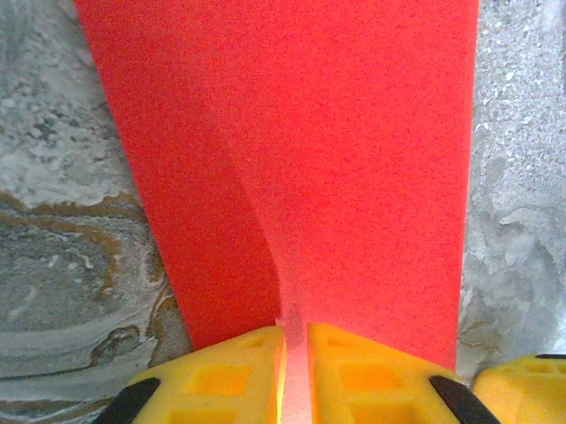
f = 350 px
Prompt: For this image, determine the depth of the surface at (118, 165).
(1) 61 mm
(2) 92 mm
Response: (1)

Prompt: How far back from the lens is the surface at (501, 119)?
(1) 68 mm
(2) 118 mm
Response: (2)

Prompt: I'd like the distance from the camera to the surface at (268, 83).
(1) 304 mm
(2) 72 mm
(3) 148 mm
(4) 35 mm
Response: (2)

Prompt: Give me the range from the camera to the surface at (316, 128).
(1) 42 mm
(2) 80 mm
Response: (2)

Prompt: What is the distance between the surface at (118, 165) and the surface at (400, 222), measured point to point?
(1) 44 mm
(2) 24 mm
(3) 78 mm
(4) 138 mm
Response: (3)

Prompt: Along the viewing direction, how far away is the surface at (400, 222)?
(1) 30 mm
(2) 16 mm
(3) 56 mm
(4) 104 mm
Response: (4)

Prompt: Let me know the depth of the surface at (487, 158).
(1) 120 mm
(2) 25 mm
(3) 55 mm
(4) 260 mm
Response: (1)

